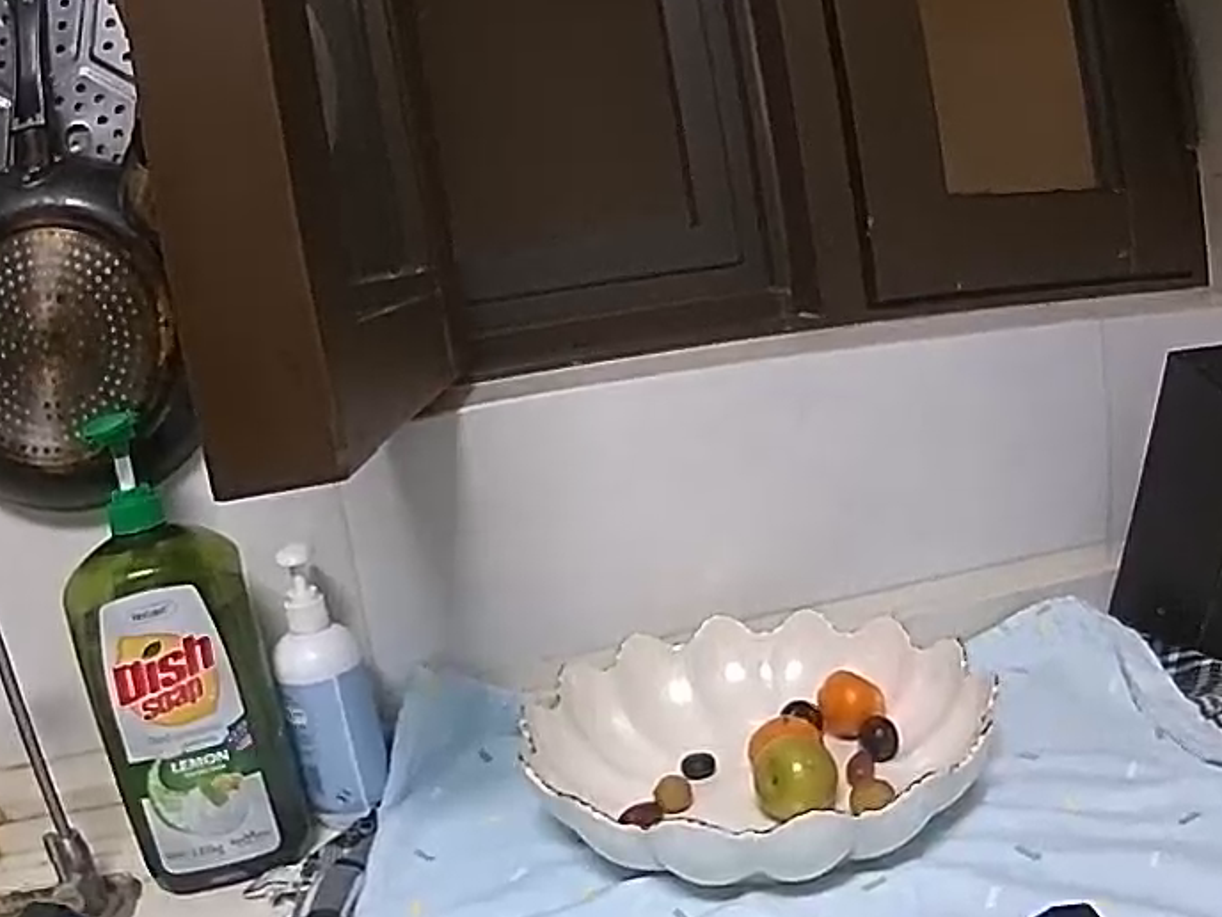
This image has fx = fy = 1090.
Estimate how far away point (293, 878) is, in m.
0.650
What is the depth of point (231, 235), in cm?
39.6
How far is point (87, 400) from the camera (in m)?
0.618
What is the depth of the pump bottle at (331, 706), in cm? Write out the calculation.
Physical span ≈ 18.1 cm
Edges: (286, 547), (363, 814)
Apparent span = √((363 − 286)² + (814 − 547)²) = 278 px
Distance = focal length × physical span ÷ apparent span = 1090 × 18.1 ÷ 278 = 71.0 cm
